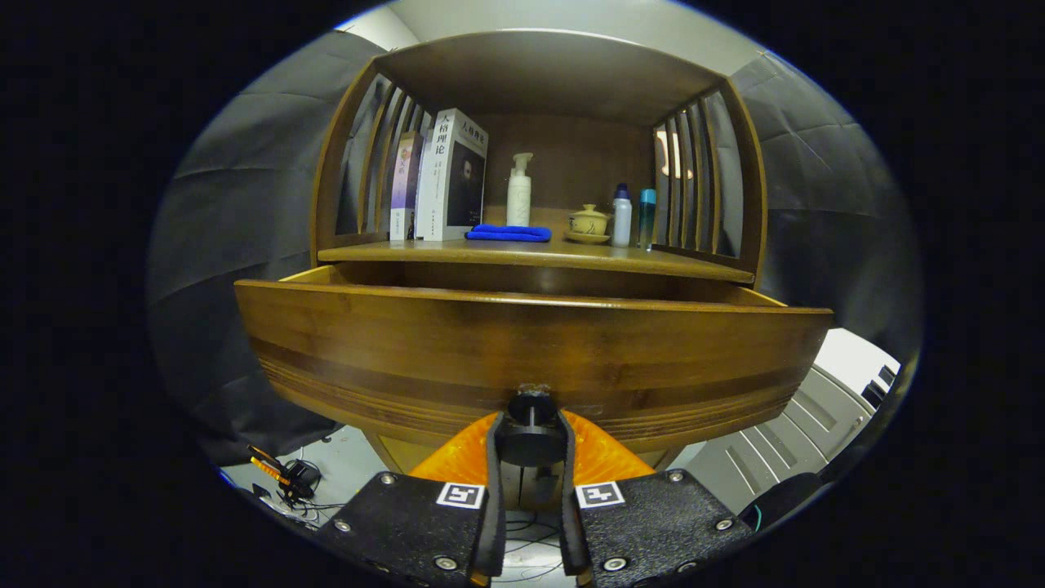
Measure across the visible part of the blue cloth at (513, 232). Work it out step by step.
Physical span ≈ 13.5 cm
Opposite edges: (469, 231), (551, 234)
Span in pixels = √((551 - 469)² + (234 - 231)²) = 82 px
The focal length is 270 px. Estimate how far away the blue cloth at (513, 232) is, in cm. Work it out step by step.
Depth = focal length · physical span / span in pixels = 270 · 13.5 / 82 = 44.5 cm
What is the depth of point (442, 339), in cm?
13.6
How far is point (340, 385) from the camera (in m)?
0.151
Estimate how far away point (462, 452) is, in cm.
9.7
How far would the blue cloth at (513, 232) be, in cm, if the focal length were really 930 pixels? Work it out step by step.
Depth = focal length · physical span / span in pixels = 930 · 13.5 / 82 = 153.1 cm
